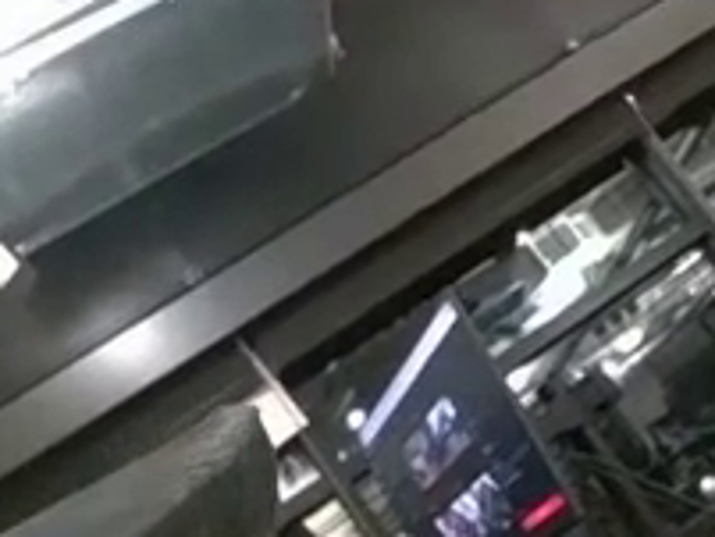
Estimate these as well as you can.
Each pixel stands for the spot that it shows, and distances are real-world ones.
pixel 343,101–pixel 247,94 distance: 1.0 ft
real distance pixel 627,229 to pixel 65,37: 5.9 ft
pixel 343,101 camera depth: 12.0 ft
